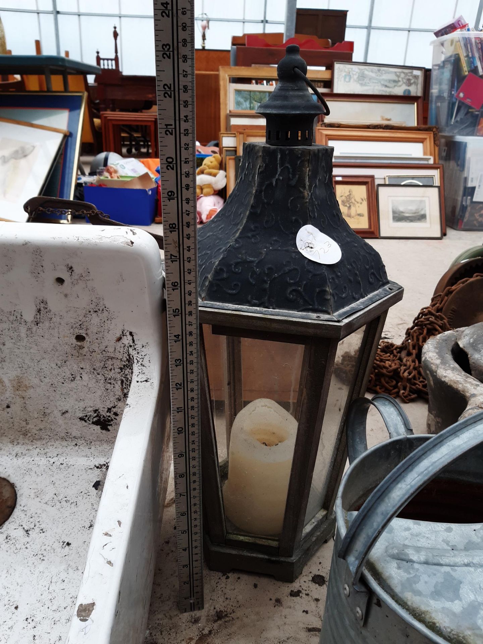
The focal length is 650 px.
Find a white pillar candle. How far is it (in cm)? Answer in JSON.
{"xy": [260, 467], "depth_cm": 83.1}
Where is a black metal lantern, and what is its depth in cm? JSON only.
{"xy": [283, 342], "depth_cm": 75.3}
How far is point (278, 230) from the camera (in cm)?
74.9
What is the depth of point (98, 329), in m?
0.838
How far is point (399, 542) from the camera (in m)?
0.689
